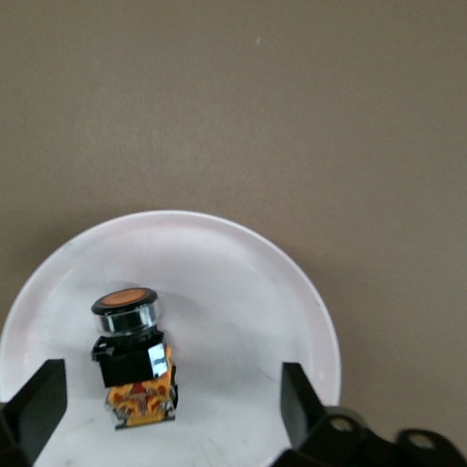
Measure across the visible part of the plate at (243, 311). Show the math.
Real span ≈ 17.9 cm
Edge pixels: (1, 339), (336, 339)
Span in pixels = 336 - 1 = 335 px
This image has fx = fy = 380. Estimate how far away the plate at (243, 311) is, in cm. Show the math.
Depth = focal length × real span / span in pixels = 380 × 17.9 / 335 = 20.3 cm
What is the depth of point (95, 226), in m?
0.193
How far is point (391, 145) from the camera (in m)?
0.213
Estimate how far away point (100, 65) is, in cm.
20.5
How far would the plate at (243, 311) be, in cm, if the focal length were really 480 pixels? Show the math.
Depth = focal length × real span / span in pixels = 480 × 17.9 / 335 = 25.6 cm
